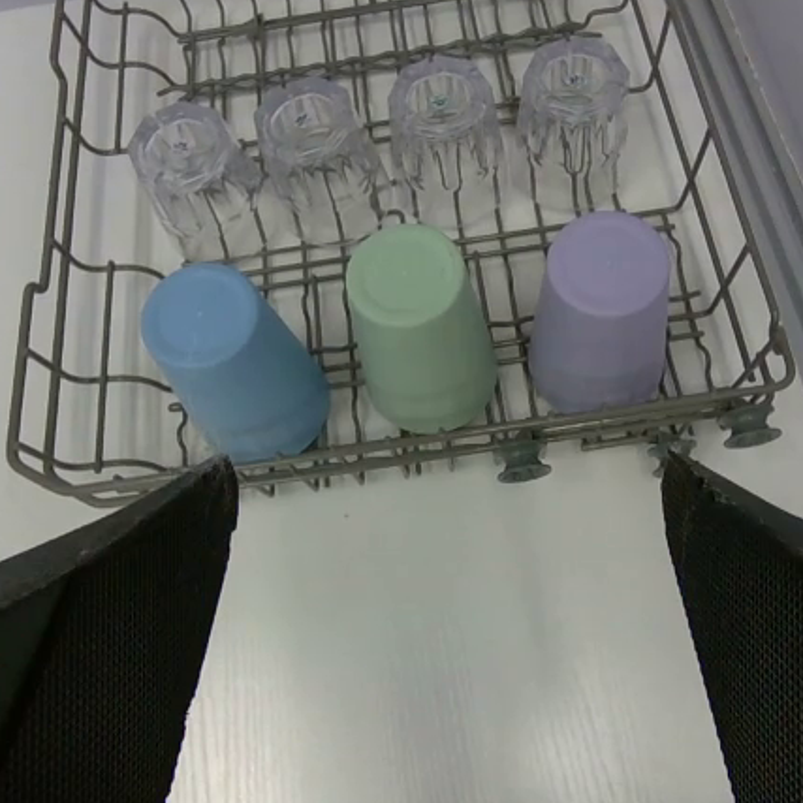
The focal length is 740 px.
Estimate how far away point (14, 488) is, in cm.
48.8
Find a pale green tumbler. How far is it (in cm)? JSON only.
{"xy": [420, 326], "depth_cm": 35.8}
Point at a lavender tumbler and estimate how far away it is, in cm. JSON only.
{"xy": [602, 314], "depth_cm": 35.6}
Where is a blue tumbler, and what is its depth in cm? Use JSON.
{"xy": [237, 363], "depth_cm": 36.4}
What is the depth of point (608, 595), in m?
0.439
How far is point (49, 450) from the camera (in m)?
0.431
